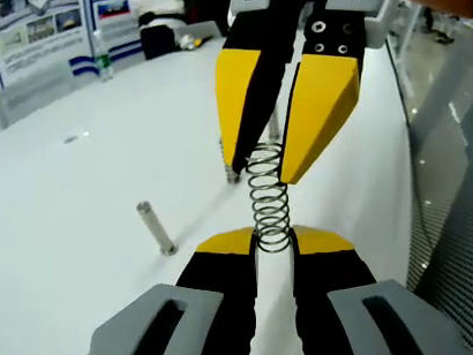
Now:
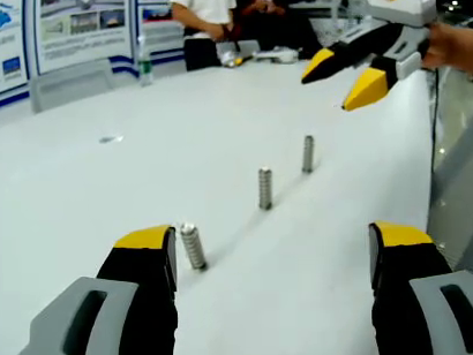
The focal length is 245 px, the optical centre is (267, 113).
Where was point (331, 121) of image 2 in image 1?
hidden
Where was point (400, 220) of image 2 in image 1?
[377, 177]
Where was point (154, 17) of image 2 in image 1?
[109, 12]
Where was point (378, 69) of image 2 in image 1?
moved
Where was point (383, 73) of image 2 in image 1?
moved
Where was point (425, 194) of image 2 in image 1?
[399, 148]
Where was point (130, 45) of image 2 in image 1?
[89, 44]
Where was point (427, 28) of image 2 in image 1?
moved
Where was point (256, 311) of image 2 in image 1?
hidden
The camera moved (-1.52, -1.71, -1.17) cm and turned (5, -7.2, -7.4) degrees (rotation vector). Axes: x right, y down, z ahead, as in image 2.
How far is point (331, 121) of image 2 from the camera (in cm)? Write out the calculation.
Same point in image 1: hidden, so can't triangulate
Depth ~ 56.4 cm
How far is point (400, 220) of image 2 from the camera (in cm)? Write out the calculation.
Same point in image 1: (377, 177)
Lens distortion: too large to triangulate
Depth ~ 24.5 cm
